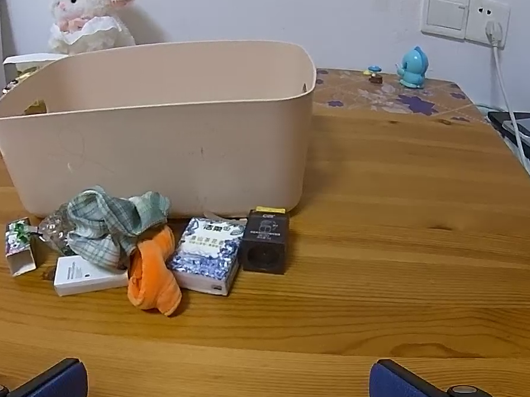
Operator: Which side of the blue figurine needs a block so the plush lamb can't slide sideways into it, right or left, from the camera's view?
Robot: Left.
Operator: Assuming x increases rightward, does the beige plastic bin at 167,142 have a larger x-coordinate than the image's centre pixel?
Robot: No.
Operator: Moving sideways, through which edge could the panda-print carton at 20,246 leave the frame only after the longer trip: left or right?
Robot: Right.
